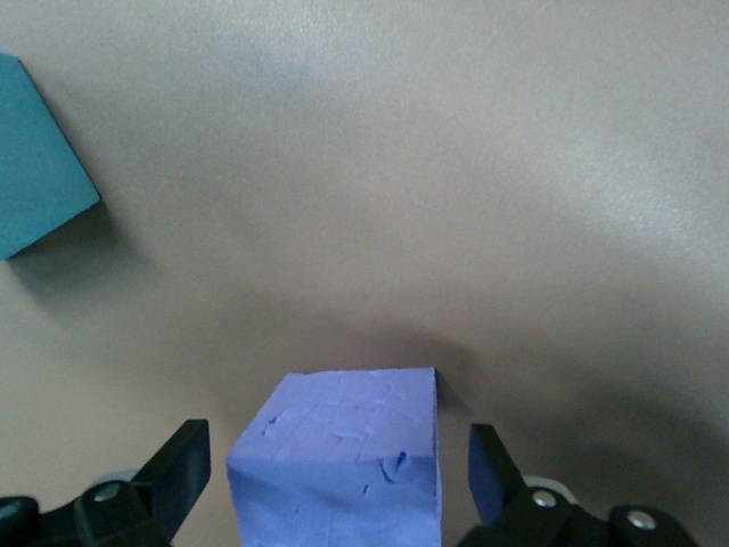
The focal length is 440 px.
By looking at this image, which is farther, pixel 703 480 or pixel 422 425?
pixel 703 480

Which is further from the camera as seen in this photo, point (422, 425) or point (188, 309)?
point (188, 309)

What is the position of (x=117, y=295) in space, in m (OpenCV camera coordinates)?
(-0.107, 0.007, 0.187)

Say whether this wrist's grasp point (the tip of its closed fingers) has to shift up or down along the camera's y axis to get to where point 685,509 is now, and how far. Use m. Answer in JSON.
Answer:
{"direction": "down", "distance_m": 0.031}

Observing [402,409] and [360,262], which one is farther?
[360,262]

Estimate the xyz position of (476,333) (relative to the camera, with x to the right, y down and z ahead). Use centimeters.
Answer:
(4.2, 2.1, 17.1)

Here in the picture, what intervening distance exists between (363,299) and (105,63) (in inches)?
5.19

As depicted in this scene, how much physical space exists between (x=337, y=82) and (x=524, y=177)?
7.4cm

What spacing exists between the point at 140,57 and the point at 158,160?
0.04m

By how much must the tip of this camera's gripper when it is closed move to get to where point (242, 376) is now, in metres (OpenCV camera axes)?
(-0.044, -0.020, 0.025)

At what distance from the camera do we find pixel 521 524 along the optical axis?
9.5 cm

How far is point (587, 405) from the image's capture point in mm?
172

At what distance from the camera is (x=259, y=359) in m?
0.19

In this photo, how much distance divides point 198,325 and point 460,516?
5.53 inches

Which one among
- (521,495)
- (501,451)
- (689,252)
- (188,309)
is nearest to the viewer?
(521,495)

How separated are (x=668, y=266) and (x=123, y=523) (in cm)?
17.8

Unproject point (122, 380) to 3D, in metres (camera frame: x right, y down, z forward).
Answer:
(-0.111, 0.046, 0.198)

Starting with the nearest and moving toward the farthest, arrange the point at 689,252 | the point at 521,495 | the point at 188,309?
1. the point at 521,495
2. the point at 689,252
3. the point at 188,309

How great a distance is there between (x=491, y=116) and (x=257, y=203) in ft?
0.30

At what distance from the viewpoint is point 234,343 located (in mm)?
186

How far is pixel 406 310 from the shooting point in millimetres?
172

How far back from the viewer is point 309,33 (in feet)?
0.50

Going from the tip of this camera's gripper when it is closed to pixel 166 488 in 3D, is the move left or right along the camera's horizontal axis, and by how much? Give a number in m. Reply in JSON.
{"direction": "left", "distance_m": 0.044}

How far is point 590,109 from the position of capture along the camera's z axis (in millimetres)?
147

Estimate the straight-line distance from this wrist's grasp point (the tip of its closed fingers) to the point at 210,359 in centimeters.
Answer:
6.8

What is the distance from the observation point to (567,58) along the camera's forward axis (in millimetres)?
144

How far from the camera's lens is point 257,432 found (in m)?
0.14
